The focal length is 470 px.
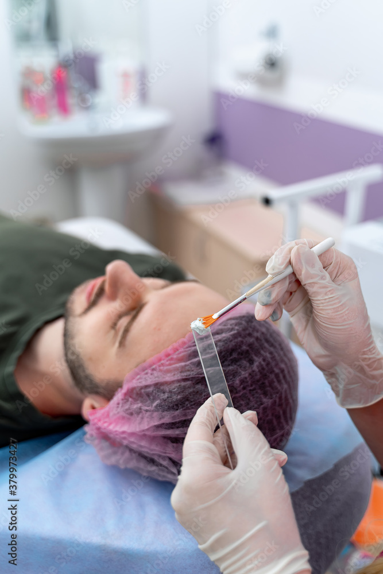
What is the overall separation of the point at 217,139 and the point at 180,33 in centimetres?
61

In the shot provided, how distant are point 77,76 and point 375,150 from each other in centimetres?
163

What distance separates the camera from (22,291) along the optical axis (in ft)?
4.25

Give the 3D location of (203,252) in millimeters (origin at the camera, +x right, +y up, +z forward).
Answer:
(59, 168, 2299)

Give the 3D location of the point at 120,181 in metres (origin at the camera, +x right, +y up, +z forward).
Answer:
(-0.38, 0.56, 2.50)

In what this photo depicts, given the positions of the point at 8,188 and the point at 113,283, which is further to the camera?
the point at 8,188

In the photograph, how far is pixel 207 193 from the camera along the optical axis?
8.45ft

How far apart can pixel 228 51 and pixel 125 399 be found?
88.5 inches

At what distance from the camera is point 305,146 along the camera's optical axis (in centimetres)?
213

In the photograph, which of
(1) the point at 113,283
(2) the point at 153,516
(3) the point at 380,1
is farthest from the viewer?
(3) the point at 380,1

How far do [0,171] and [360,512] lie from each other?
229 centimetres

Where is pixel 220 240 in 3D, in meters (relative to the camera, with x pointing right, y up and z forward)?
(0.13, 0.21, 2.12)

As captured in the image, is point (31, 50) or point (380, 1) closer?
point (380, 1)

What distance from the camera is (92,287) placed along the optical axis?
1.11 metres

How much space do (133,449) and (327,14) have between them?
5.84ft

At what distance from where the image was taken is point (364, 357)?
79cm

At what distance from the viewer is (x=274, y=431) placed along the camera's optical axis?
0.84 metres

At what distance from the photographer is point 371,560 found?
96 cm

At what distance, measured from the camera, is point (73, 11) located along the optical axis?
7.95ft

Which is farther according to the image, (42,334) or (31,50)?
(31,50)

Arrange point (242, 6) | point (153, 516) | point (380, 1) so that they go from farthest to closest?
1. point (242, 6)
2. point (380, 1)
3. point (153, 516)

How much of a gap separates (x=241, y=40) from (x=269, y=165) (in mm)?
640

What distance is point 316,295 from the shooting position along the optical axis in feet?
2.42
